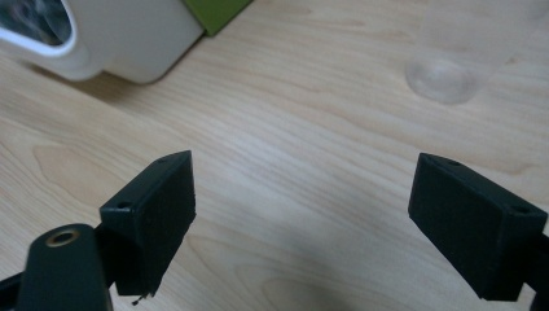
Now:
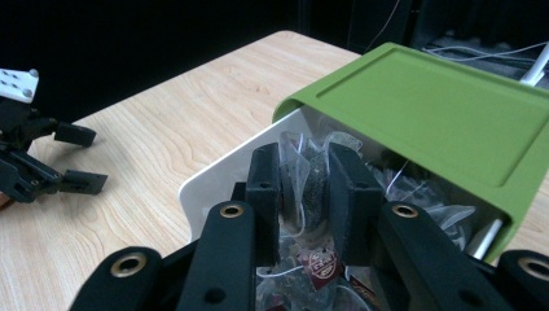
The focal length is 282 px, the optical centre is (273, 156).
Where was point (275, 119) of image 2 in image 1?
out of view
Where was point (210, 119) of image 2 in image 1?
out of view
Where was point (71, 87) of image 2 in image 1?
out of view
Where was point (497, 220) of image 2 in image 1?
out of view
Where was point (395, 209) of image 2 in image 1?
on the gripper
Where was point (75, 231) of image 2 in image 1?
out of view
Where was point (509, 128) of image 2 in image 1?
out of view
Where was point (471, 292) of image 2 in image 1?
on the gripper
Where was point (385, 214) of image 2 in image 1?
on the gripper
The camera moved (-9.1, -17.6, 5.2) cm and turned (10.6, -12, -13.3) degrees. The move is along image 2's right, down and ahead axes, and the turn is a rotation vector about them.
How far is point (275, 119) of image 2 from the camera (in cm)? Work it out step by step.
Same point in image 1: out of view, so can't triangulate
Depth ~ 19.7 cm
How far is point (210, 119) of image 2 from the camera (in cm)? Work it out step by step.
Same point in image 1: out of view, so can't triangulate
Depth ~ 39.4 cm
